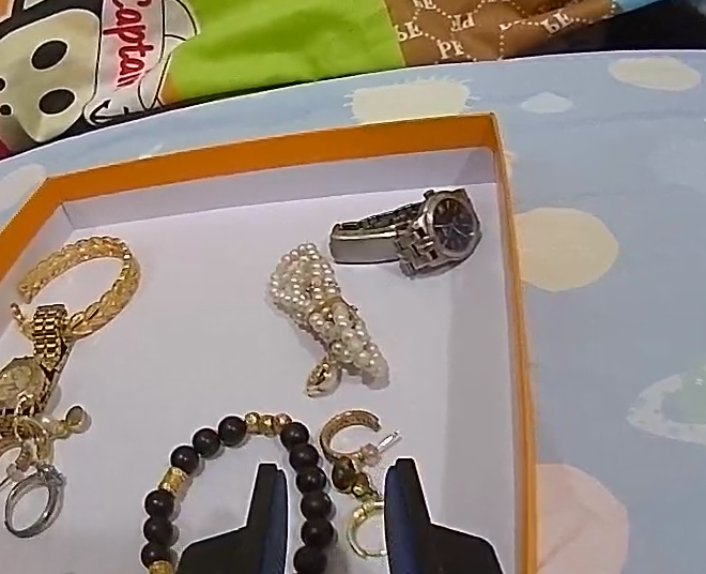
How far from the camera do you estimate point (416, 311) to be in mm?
214

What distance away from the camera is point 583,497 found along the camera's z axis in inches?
5.91

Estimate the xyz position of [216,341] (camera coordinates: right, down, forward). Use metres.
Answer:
(-0.046, 0.018, 0.222)

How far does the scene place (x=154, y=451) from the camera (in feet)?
0.621

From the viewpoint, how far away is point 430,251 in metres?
0.224

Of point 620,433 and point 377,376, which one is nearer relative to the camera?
point 620,433

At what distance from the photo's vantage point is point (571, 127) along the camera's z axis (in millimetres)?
292

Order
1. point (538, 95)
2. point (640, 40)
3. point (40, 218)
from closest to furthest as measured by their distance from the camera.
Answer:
point (40, 218) < point (538, 95) < point (640, 40)

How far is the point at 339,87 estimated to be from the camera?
14.86 inches

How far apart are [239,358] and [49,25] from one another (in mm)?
343

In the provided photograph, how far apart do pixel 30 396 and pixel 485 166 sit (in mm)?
190

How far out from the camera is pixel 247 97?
1.288ft

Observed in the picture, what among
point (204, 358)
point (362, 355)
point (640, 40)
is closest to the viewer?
point (362, 355)

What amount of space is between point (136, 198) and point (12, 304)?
7.4cm

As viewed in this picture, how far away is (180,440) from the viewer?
0.191 metres

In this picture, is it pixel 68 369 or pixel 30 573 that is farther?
pixel 68 369

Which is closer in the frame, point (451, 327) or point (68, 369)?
point (451, 327)

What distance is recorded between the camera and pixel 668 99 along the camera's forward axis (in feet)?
0.983

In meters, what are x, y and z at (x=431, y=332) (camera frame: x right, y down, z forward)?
(0.025, 0.014, 0.206)

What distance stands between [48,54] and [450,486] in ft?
1.360

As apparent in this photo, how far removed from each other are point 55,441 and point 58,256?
0.105m

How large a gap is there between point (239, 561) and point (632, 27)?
0.413 m

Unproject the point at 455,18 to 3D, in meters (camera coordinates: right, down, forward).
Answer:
(0.068, -0.177, 0.409)
